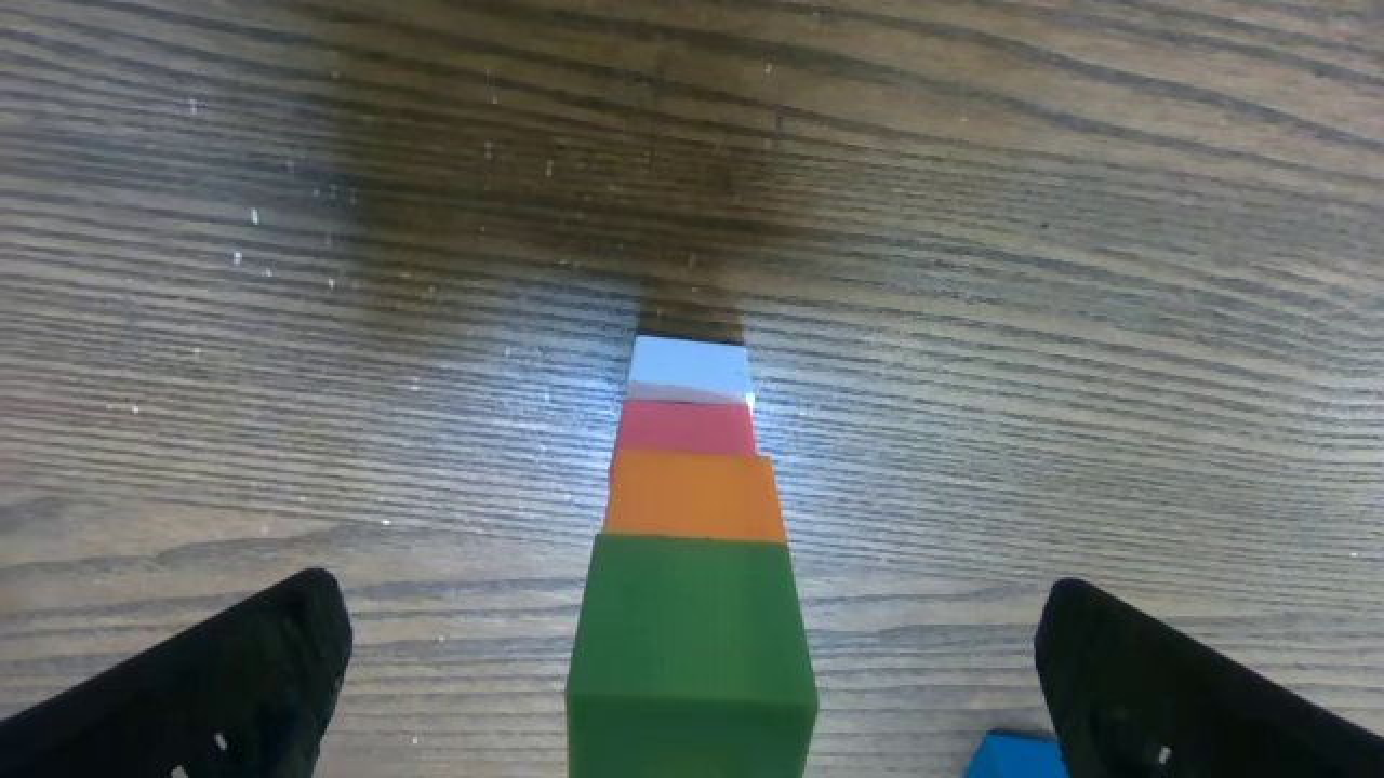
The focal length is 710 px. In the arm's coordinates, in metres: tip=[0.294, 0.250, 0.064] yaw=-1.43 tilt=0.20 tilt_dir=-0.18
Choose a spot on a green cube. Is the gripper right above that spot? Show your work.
Green cube: pixel (688, 681)
Spot straight below the gripper: (695, 605)
Gap right in the image ≈ -0.001 m
Gap up in the image ≈ 0.006 m, after correcting for the viewing angle (in raw pixels, the point is below the landing spot)
Image right, in the arm's axes = (cos(yaw), sin(yaw)) = (cos(-1.43), sin(-1.43)) = (0.140, -0.990)
Image up, in the arm's axes = (-sin(yaw), cos(yaw)) = (0.990, 0.140)
Move = gap right × image right + gap up × image up = -0.001 × (0.140, -0.990) + 0.006 × (0.990, 0.140) = (0.006, 0.002) m
Goal = tip + move = (0.294, 0.250) + (0.006, 0.002) = (0.300, 0.252) m
Distance to move = √(0.006² + 0.002²) = 0.006 m
Lined up (within 0.02 m)? 0.006 < 0.02, so yes
